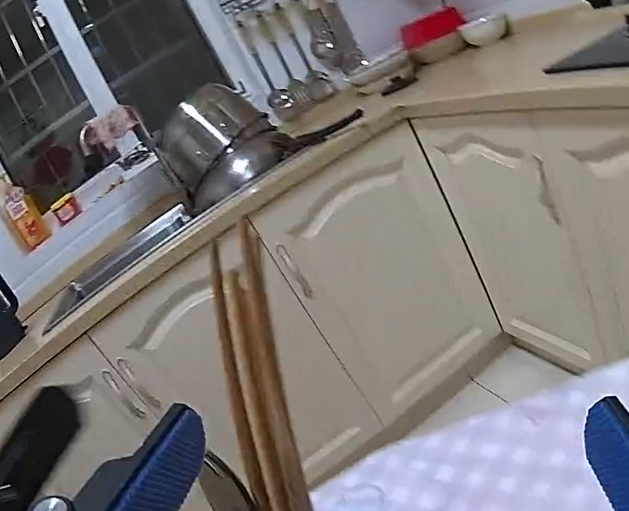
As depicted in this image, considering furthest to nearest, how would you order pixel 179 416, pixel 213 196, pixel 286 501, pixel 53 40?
pixel 53 40
pixel 213 196
pixel 286 501
pixel 179 416

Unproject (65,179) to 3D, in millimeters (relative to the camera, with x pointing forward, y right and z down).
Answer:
(1497, -828, -247)

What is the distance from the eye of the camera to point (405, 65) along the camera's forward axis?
146.3 cm

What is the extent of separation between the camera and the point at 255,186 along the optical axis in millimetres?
1071

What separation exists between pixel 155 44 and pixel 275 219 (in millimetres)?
881

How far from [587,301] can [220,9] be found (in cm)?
135.0

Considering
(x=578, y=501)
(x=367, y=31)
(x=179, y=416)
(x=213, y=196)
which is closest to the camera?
(x=179, y=416)

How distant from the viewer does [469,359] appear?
51.80 inches

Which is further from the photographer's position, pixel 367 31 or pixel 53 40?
pixel 367 31

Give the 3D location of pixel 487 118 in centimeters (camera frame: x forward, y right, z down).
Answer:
(85.4, 31.1, -25.5)

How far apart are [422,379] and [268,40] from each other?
1142mm

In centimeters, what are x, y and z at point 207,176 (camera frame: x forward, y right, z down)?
(121.9, -26.9, -19.5)

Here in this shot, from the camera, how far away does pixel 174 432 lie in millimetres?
102

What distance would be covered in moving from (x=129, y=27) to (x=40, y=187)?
0.589 m

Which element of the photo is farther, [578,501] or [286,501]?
[578,501]

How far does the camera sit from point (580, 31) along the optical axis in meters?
0.937

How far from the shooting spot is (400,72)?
1450 millimetres

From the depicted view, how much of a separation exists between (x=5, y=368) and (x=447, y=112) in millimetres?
1145

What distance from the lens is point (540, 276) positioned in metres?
1.001

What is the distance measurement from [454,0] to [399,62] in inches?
13.33

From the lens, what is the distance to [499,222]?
3.389 feet

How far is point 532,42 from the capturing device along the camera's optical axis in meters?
1.067

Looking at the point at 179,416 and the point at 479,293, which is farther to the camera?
the point at 479,293
